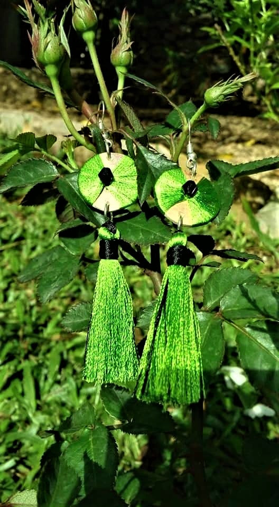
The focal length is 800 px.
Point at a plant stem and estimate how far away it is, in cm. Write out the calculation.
Location: (100, 77)
Edge pixels: (85, 31), (115, 130)
Size in pixels = √((115 − 85)² + (130 − 31)²) = 103 px
True size ≈ 4.5 cm
Depth = focal length × true size ÷ size in pixels = 800 × 4.5 ÷ 103 = 35.0 cm
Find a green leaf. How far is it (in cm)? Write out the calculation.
Location: (135, 412)
Edge pixels: (101, 394), (173, 431)
Size in pixels = √((173 − 101)² + (431 − 394)²) = 81 px
True size ≈ 4.0 cm
Depth = focal length × true size ÷ size in pixels = 800 × 4.0 ÷ 81 = 39.5 cm
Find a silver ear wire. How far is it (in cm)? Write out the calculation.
Location: (103, 128)
Edge pixels: (99, 102), (109, 158)
Size in pixels = √((109 − 99)² + (158 − 102)²) = 57 px
True size ≈ 2.4 cm
Depth = focal length × true size ÷ size in pixels = 800 × 2.4 ÷ 57 = 33.7 cm
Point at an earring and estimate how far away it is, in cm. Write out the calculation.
Location: (186, 194)
Edge pixels: (188, 122), (197, 224)
Size in pixels = √((197 − 188)² + (224 − 122)²) = 102 px
True size ≈ 4.4 cm
Depth = focal length × true size ÷ size in pixels = 800 × 4.4 ÷ 102 = 34.5 cm
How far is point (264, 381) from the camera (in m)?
0.334
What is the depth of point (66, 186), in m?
0.349
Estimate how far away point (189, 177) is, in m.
0.352
